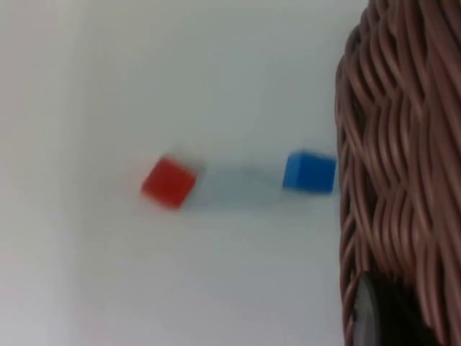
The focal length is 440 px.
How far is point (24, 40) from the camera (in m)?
0.31
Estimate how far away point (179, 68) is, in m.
0.34
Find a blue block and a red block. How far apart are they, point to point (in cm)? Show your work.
Blue block: at (309, 171), depth ~ 32.3 cm
Red block: at (168, 182), depth ~ 29.4 cm
Gap in the image plane ~ 9.9 cm
Depth gap = 32.3 - 29.4 = 2.9 cm
Distance = sqrt(gap in the image plane**2 + depth gap**2) = sqrt(9.9**2 + 2.9**2) = 10.3 cm
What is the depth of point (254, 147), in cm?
34.6
